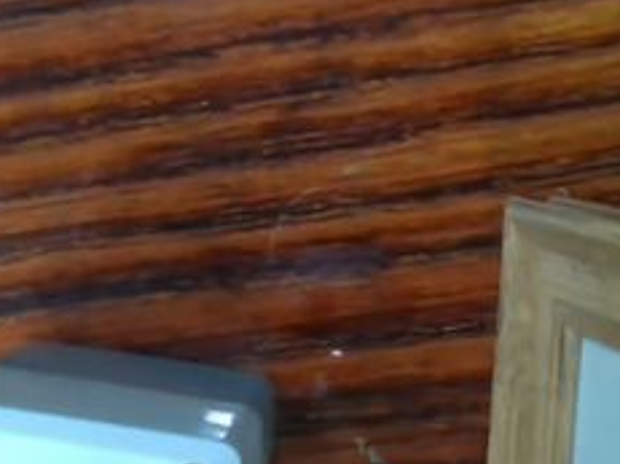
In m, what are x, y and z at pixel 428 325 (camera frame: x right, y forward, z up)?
(0.031, 0.315, -0.024)

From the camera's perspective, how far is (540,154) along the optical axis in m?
0.31

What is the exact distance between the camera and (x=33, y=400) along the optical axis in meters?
0.26

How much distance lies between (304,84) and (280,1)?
0.02 m

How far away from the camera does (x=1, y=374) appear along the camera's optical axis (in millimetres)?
277

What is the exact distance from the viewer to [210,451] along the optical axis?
24.6cm

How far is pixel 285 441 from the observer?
320mm

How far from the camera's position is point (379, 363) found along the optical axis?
1.039 ft

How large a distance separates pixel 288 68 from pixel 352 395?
0.285ft

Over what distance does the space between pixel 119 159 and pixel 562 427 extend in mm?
130

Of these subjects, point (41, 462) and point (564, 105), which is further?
point (564, 105)

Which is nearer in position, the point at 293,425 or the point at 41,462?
the point at 41,462

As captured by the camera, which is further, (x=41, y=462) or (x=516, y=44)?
(x=516, y=44)

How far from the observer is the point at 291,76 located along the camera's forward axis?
1.022 ft

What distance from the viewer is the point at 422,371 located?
0.32 meters

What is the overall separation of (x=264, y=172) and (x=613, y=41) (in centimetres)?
9.4

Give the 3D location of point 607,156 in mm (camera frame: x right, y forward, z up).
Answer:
(76, 309, 19)

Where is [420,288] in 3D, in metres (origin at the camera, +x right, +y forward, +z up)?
(0.029, 0.314, -0.015)

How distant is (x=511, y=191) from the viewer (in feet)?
1.02

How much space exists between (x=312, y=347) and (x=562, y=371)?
0.219 ft

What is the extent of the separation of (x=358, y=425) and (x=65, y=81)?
11.8cm
